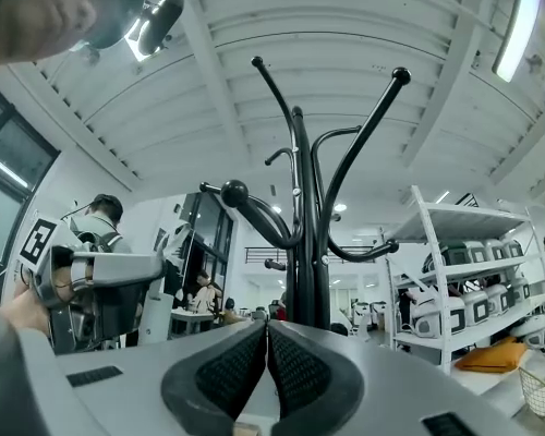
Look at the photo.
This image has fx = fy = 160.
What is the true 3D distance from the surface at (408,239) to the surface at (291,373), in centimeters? About 176.5 centimeters.
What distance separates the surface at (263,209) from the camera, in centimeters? About 25.7 centimeters.
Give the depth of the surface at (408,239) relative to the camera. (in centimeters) About 129.5 centimeters.
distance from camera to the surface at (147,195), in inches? About 87.7 inches.
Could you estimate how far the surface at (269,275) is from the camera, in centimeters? About 478.4 centimeters.
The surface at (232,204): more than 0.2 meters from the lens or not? No.
